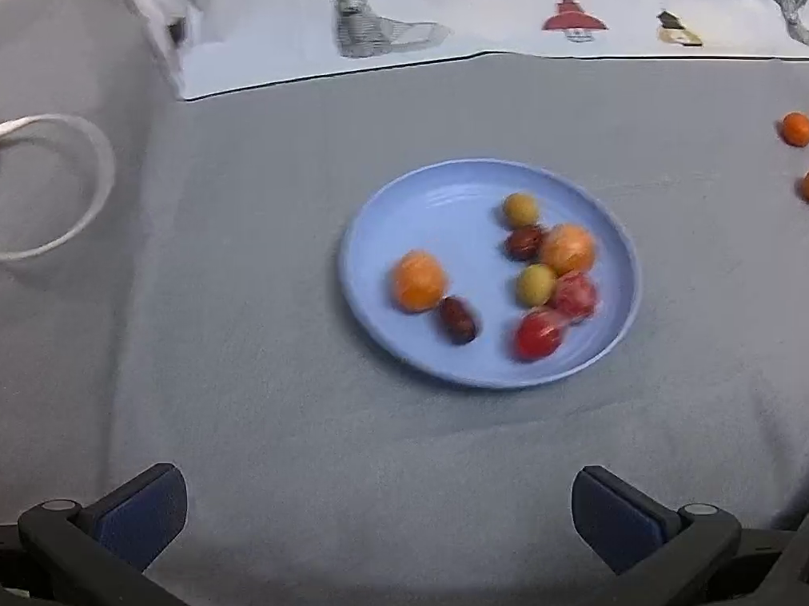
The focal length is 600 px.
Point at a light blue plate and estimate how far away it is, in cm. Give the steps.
Pixel: (442, 210)
Endpoints: (344, 237), (636, 310)
Size in pixels = √((636 − 344)² + (310 − 237)²) = 301 px
Physical size ≈ 19.9 cm
Distance from the camera = focal length × physical size / size in pixels = 600 × 19.9 / 301 = 39.7 cm
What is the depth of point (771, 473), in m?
0.304
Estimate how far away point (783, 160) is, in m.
0.468
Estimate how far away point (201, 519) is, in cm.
31.5
